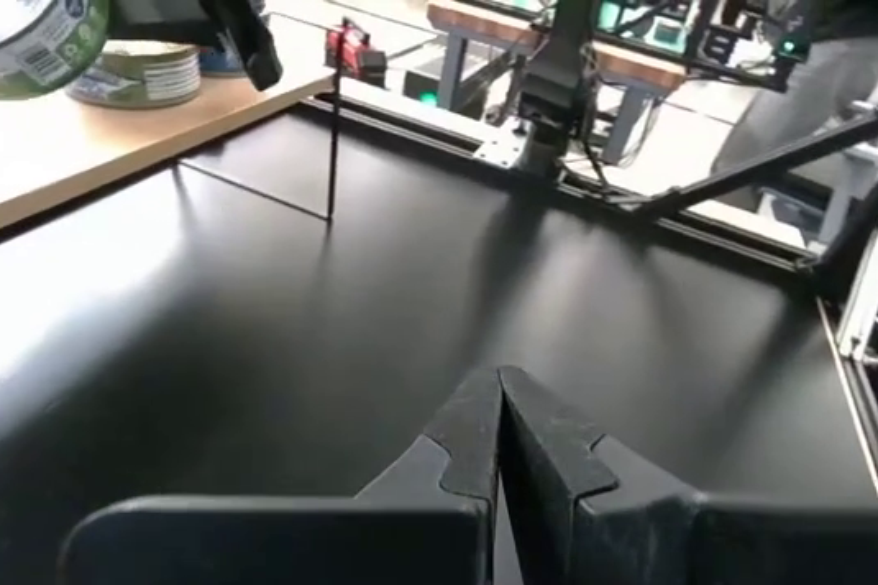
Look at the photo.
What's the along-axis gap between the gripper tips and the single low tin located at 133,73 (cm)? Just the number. 25.0
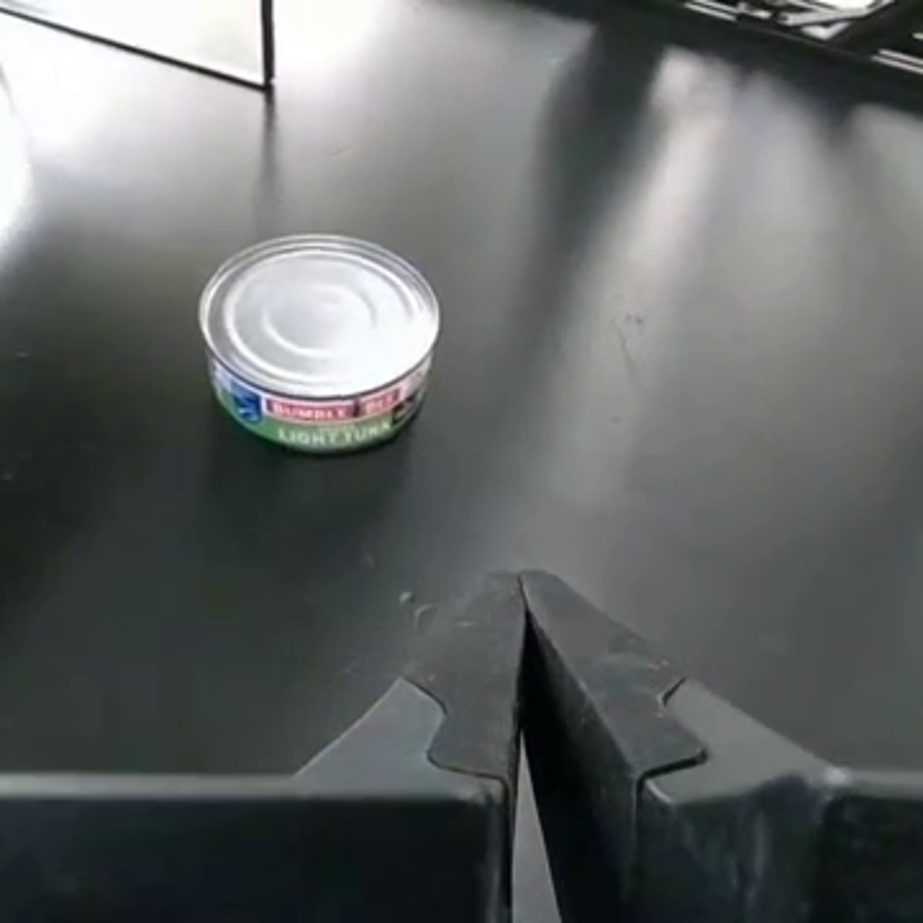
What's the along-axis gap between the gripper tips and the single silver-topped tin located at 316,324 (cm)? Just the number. 20.2
